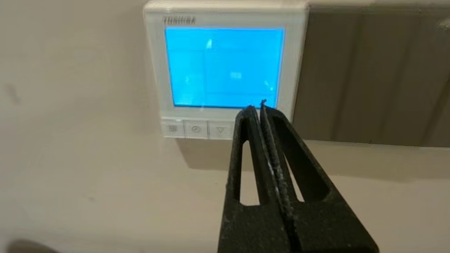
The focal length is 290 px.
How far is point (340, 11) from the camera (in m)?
0.144
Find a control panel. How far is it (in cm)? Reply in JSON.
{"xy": [224, 9], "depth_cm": 14.5}
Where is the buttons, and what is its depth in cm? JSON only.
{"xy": [195, 129], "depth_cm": 18.5}
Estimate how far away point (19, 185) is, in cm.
25.1
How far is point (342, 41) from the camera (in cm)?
15.1
